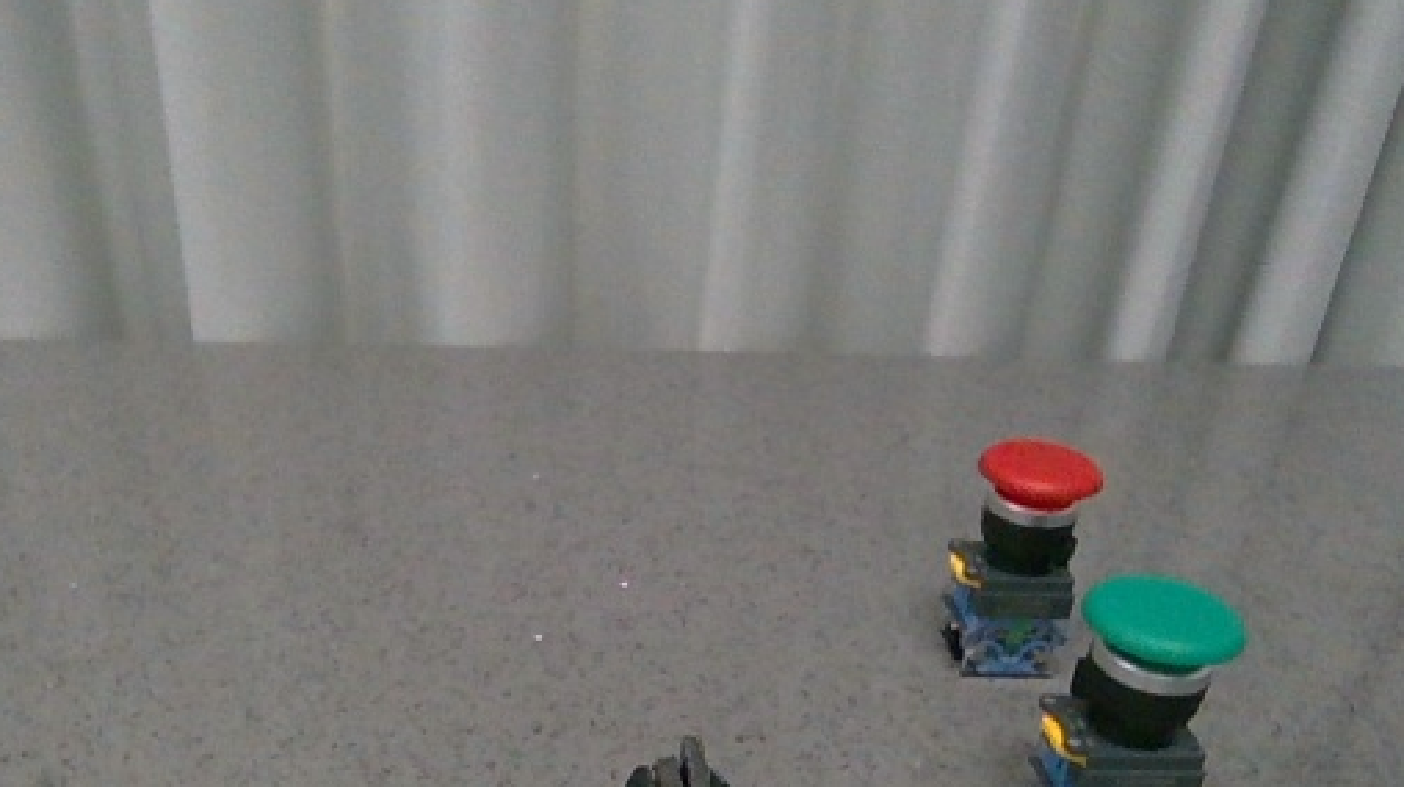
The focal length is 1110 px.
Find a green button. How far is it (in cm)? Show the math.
Pixel: (1167, 622)
Edges: (1090, 622), (1242, 622)
Apparent size = 1242 - 1090 = 152 px
True size ≈ 3.7 cm
Distance from the camera = focal length * true size / apparent size = 1110 * 3.7 / 152 = 27.0 cm
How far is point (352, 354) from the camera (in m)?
0.682
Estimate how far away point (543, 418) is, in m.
0.591
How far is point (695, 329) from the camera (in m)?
0.691
